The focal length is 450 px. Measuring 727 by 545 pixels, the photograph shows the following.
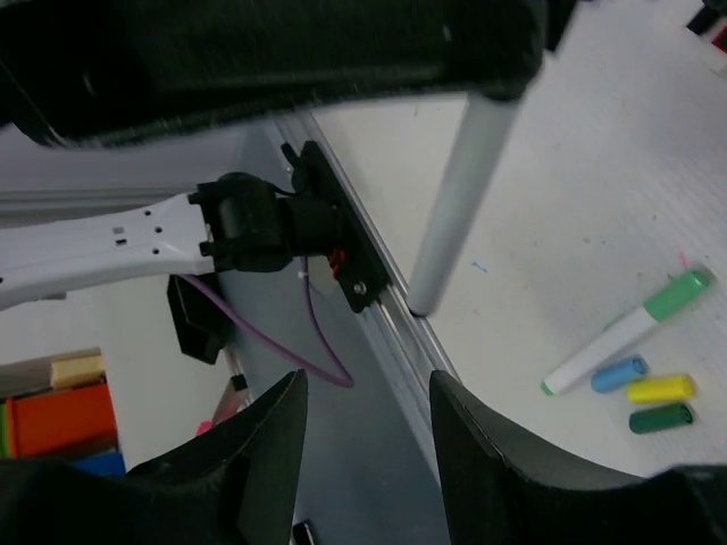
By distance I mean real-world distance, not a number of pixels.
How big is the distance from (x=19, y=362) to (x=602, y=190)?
2.738 metres

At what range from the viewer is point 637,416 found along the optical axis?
256 millimetres

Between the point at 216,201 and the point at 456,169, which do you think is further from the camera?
the point at 216,201

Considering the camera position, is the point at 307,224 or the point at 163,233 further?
the point at 307,224

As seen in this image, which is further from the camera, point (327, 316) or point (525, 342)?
point (327, 316)

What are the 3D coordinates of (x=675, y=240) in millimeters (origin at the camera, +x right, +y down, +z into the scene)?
(160, -21, 233)

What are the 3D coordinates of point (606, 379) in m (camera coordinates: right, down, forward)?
(0.141, 0.060, 0.268)

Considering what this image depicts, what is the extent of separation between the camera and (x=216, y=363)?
97.2cm

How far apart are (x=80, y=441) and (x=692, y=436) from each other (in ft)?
8.337

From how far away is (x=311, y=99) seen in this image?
2.90 inches

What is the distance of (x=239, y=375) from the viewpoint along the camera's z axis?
2.787ft

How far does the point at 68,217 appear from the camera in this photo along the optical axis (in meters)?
0.652

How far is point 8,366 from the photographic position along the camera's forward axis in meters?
2.167

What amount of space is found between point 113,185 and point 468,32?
736 mm

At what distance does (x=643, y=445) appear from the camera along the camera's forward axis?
0.263 meters

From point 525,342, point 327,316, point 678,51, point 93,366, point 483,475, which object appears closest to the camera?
point 483,475

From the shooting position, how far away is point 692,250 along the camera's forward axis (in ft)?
0.745

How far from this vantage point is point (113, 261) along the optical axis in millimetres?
351

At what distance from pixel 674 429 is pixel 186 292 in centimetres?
75.2

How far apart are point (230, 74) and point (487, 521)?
0.090 metres

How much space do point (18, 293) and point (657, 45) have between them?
0.444 meters

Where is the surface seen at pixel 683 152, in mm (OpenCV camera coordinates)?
(158, -65, 224)

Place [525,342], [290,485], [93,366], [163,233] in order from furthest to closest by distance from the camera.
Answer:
[93,366]
[163,233]
[525,342]
[290,485]
